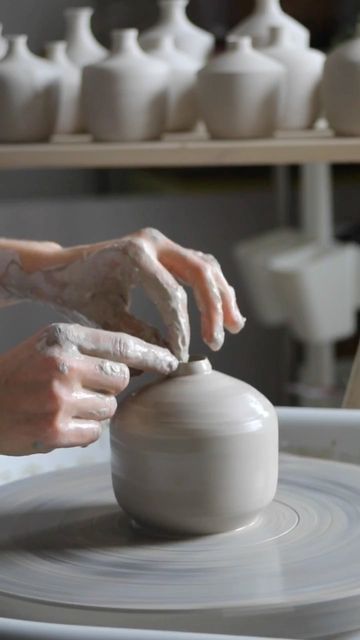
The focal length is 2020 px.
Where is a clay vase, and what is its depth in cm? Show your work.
Pixel: (195, 452)
Edge pixels: (113, 486), (275, 418)
Size in pixels = √((275 − 113)² + (486 − 418)²) = 176 px
Actual size ≈ 13.2 cm
Distance = focal length × actual size / size in pixels = 2020 × 13.2 / 176 = 151.5 cm
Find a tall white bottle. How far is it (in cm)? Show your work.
Pixel: (67, 89)
Edge pixels: (59, 41), (73, 132)
Size in pixels = √((73 − 59)² + (132 − 41)²) = 92 px
Actual size ≈ 12.1 cm
Distance = focal length × actual size / size in pixels = 2020 × 12.1 / 92 = 265.7 cm
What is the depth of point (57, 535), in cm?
152.9
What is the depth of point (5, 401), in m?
1.467
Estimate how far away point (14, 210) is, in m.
2.997
